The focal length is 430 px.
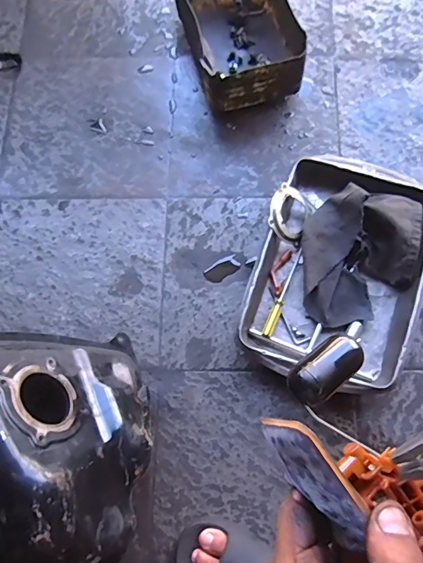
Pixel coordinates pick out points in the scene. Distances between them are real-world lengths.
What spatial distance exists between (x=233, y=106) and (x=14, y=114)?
1.300 feet

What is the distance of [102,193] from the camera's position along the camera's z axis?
77.2 centimetres

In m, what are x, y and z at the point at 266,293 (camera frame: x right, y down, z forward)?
(0.088, 0.022, 0.678)

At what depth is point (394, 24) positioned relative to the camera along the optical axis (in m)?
0.851

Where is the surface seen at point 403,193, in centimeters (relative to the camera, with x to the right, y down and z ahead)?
(29.7, -13.3, 66.6)

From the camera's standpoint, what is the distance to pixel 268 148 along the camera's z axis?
0.777m

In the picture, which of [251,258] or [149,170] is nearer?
[251,258]

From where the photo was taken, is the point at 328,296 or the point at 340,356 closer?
the point at 340,356

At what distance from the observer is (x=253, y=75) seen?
73.7cm

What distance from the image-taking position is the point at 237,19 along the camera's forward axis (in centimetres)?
87.2

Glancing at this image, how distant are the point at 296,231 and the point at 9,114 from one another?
21.99 inches

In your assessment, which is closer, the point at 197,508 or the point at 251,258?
the point at 197,508

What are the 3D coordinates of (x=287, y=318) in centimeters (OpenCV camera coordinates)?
(11.9, 6.0, 66.3)

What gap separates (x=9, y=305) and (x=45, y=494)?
40.2cm

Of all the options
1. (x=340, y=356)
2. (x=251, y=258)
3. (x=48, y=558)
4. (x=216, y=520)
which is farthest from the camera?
(x=251, y=258)

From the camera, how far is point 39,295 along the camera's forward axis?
2.325ft

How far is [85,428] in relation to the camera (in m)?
0.455

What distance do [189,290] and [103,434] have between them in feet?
0.957

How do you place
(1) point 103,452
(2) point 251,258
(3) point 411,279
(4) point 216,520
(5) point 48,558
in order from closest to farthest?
(5) point 48,558
(1) point 103,452
(4) point 216,520
(3) point 411,279
(2) point 251,258

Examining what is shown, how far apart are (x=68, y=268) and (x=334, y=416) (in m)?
0.480

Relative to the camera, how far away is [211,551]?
0.530m

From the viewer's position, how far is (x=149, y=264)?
2.354 ft

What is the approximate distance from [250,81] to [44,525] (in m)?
0.691
